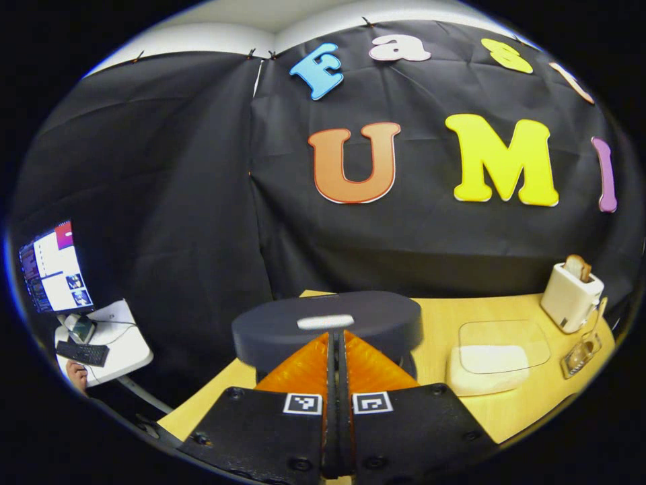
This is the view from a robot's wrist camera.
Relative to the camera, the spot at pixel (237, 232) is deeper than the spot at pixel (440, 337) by 362 mm.
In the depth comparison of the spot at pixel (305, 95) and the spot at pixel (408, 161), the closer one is the spot at pixel (408, 161).
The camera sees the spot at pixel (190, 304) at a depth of 708 mm.
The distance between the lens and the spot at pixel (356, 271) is 687 mm.
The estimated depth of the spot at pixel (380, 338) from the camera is 148 mm.
